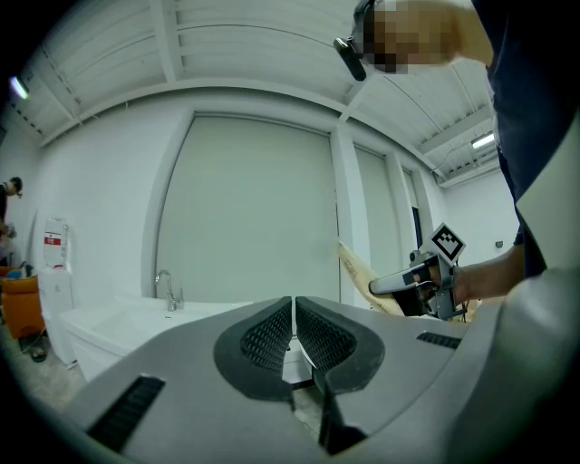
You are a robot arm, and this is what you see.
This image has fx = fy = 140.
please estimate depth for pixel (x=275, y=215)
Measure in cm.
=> Maybe 109.2 cm.
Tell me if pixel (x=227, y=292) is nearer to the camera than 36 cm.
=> no
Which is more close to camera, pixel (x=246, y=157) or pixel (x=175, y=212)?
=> Should be pixel (x=175, y=212).
